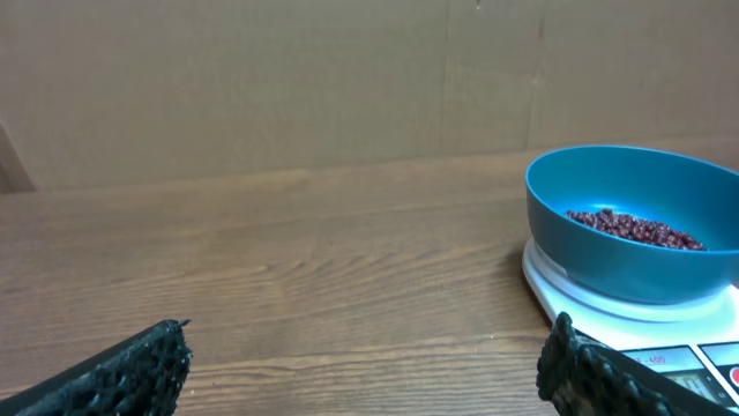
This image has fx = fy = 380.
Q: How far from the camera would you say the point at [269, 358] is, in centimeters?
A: 29.2
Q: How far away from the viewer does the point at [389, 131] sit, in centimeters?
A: 60.2
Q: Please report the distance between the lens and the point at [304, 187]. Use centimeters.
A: 54.6
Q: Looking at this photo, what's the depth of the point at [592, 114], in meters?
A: 0.618
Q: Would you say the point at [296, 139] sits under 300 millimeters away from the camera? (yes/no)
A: No.
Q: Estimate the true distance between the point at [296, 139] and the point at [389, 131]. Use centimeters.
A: 14.9
